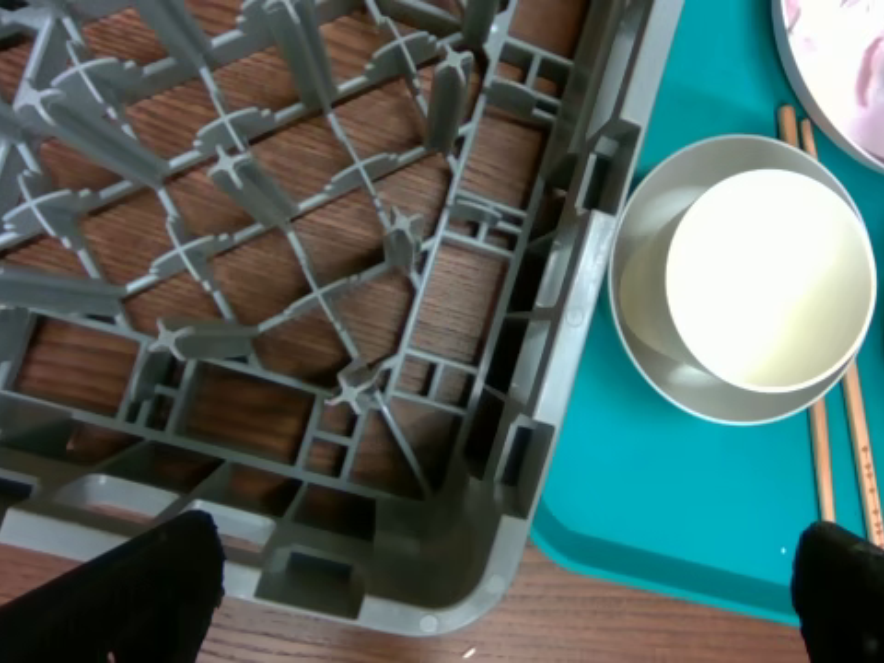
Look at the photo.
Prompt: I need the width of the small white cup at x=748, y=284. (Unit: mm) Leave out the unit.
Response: 80

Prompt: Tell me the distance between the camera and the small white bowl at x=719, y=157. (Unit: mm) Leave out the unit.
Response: 245

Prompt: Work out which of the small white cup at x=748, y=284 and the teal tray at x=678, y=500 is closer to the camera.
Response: small white cup

